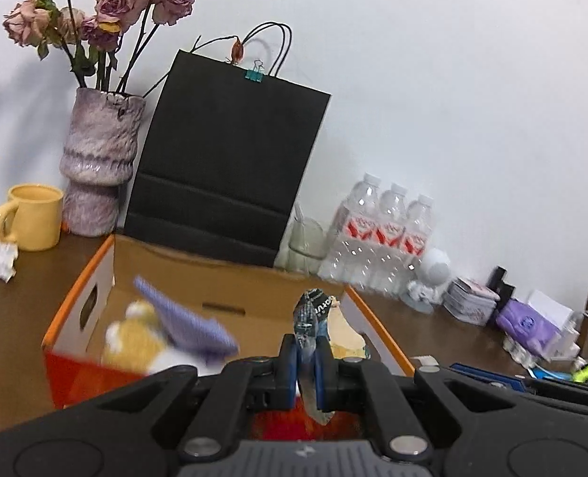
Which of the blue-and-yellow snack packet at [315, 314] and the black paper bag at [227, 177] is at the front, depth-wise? The blue-and-yellow snack packet
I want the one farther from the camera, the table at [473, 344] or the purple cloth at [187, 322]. The table
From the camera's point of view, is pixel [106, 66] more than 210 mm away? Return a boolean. True
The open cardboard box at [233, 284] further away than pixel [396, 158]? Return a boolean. False
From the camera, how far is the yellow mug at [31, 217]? 399 mm
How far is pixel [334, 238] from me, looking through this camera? 663 mm
